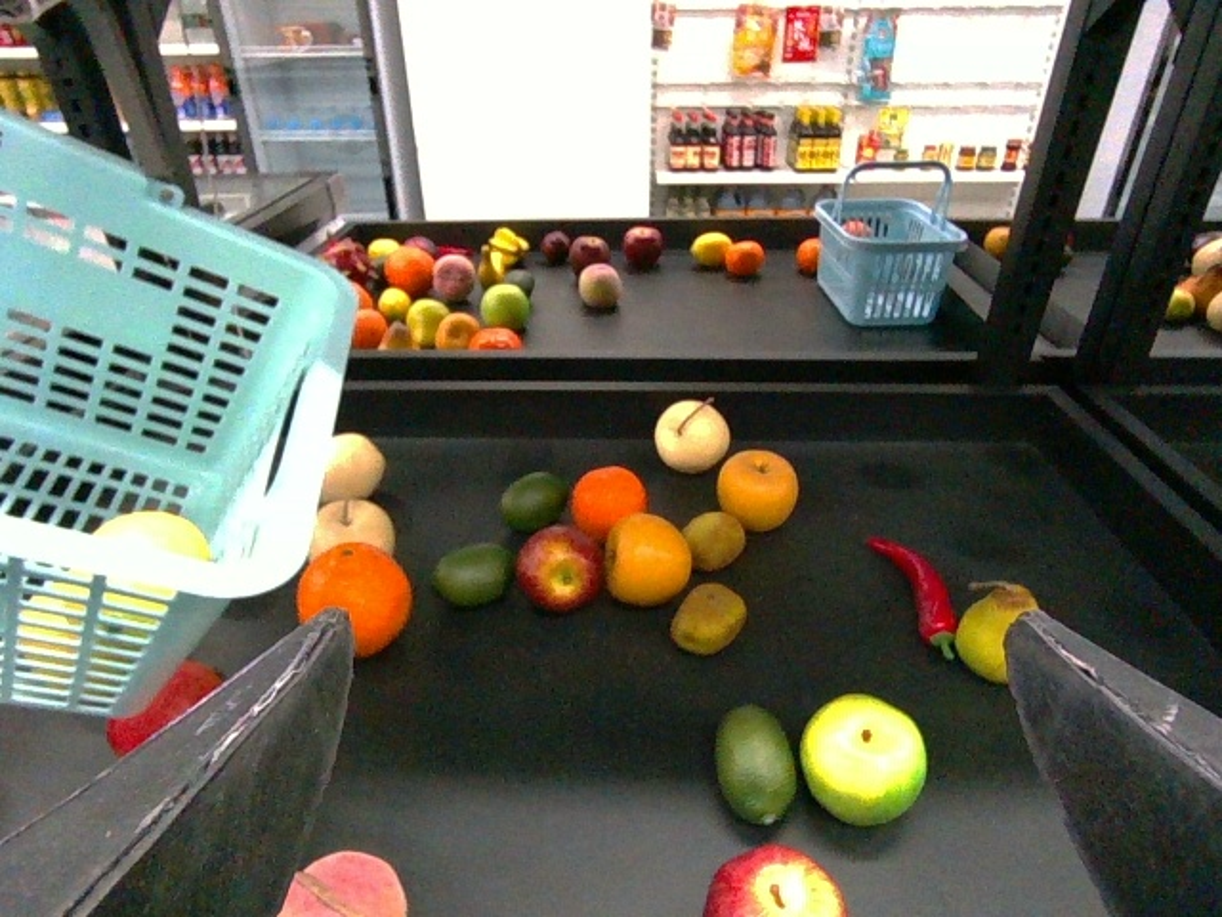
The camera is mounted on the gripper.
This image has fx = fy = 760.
Is the red apple at pixel column 558, row 568's width under 40 mm? -> no
Is the round orange at pixel column 646, row 549's width under 200 mm? -> yes
From the camera's point of view, which is nearer: the red apple at pixel column 558, row 568 or the blue basket at pixel column 884, row 277? -> the red apple
